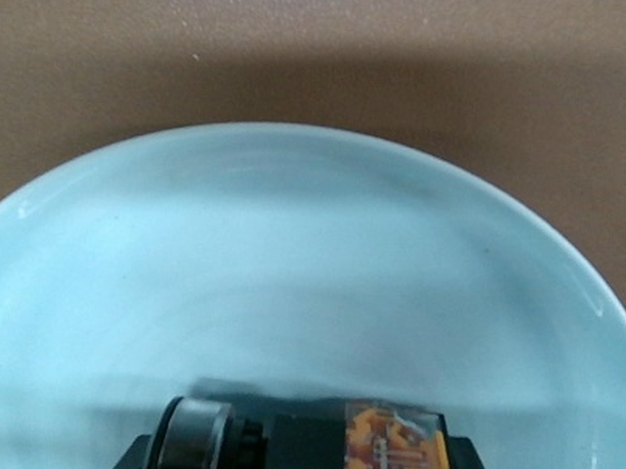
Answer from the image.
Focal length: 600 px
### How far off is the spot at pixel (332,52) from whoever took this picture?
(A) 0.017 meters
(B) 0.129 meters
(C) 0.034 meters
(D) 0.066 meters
(B)

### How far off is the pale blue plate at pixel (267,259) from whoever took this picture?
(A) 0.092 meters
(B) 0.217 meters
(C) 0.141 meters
(C)

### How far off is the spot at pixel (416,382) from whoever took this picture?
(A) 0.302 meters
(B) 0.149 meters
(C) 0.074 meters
(B)

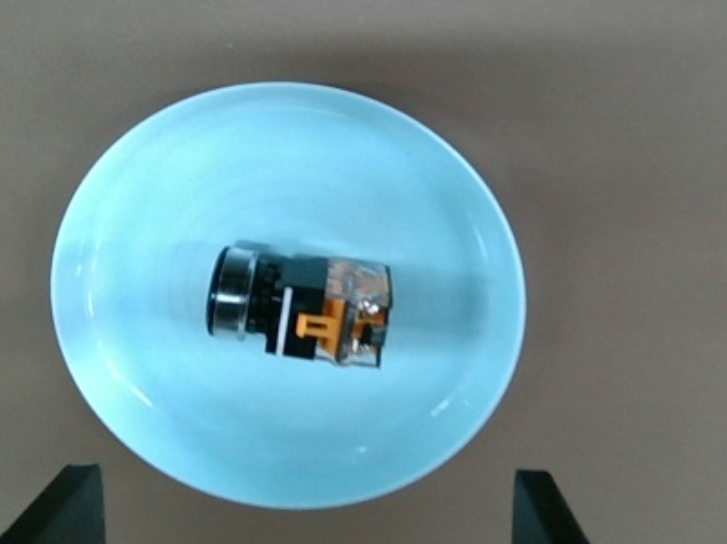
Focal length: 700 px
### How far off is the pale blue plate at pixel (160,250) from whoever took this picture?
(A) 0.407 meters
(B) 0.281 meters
(B)

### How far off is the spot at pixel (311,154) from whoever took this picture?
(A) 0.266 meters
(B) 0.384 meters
(A)

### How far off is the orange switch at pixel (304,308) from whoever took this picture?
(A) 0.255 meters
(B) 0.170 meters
(A)

